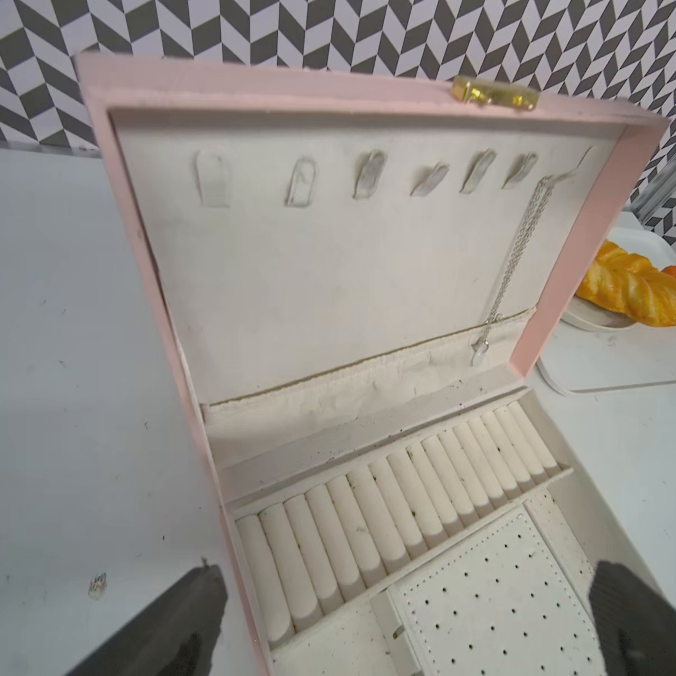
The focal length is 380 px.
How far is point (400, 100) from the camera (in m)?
0.119
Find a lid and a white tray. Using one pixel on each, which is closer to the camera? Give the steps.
Lid: at (325, 254), depth ≈ 16.2 cm
White tray: at (588, 362), depth ≈ 45.5 cm
Depths: 16.2 < 45.5
Closer: lid
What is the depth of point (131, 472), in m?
0.259
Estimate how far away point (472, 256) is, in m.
0.209
